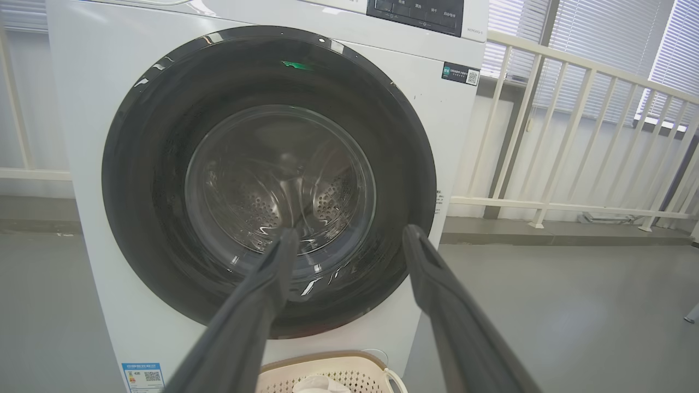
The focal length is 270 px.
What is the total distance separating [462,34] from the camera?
40.0 centimetres

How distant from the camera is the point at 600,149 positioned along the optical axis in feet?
4.997

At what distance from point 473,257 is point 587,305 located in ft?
1.704

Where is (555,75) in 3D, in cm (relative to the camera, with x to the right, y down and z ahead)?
(108.8, -71.0, 135.4)

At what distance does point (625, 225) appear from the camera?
1797 millimetres

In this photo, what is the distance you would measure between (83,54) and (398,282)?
0.569 meters

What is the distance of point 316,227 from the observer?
509mm

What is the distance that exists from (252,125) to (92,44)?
0.217m

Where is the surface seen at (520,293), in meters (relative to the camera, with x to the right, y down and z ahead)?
(0.761, 0.382, 1.164)

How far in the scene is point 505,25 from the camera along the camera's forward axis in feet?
4.394

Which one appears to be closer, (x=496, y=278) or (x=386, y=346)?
(x=386, y=346)

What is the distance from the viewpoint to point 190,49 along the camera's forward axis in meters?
0.311

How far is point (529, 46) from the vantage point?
1245mm

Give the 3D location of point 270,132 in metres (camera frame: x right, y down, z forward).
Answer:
(-0.127, -0.121, 0.421)

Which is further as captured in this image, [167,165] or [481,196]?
[481,196]

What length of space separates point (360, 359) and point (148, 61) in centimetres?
63.0

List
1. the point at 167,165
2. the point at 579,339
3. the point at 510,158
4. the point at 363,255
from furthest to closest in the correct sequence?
the point at 510,158 > the point at 579,339 > the point at 363,255 > the point at 167,165

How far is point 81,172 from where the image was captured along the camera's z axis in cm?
35.9

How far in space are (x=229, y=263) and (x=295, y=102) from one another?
293 mm

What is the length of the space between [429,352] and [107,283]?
0.786 metres

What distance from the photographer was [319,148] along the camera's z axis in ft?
1.479

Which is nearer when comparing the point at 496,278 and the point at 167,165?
the point at 167,165

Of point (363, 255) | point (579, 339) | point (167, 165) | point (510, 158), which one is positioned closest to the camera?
point (167, 165)
